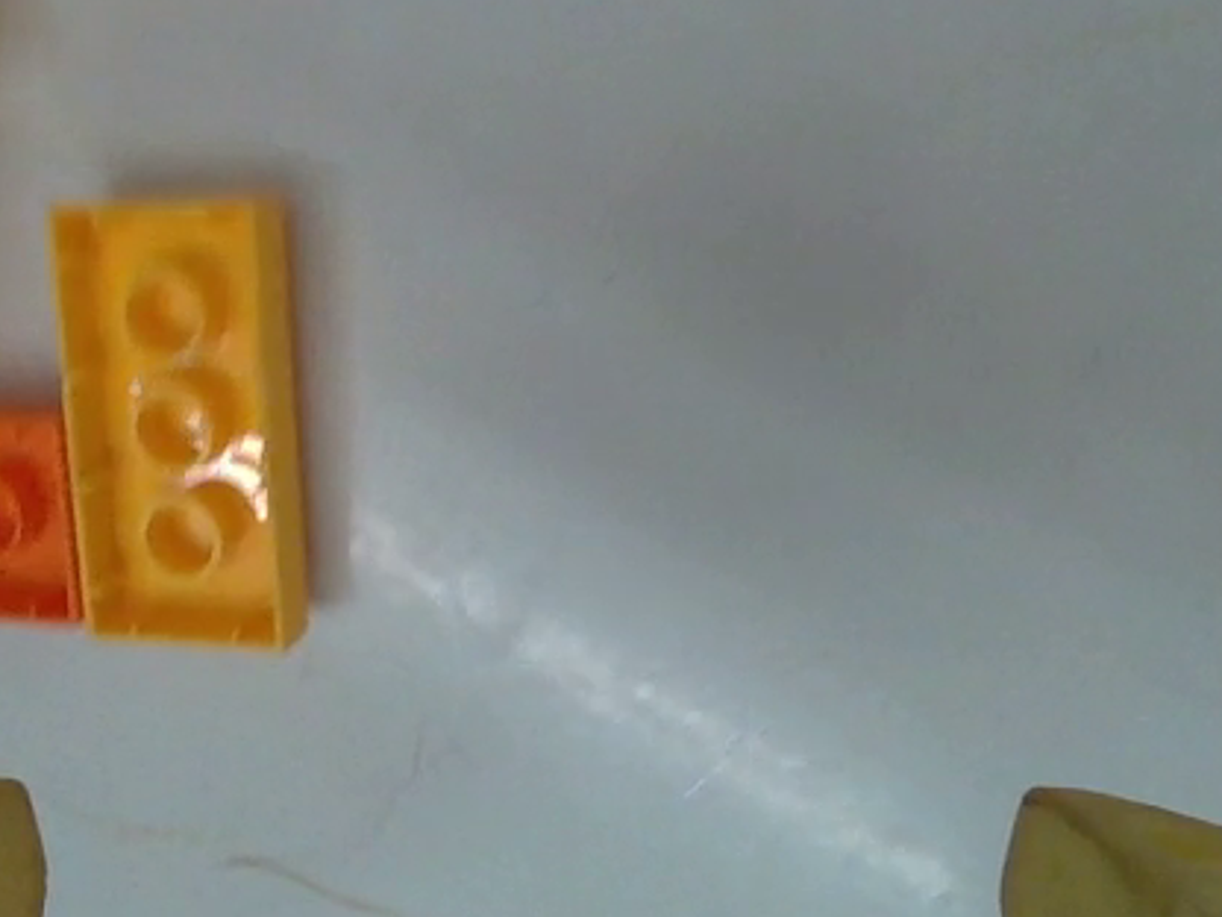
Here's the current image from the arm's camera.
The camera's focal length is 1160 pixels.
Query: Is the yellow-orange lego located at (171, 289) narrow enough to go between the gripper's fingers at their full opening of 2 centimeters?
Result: No
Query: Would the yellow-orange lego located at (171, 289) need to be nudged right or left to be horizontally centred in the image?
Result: right
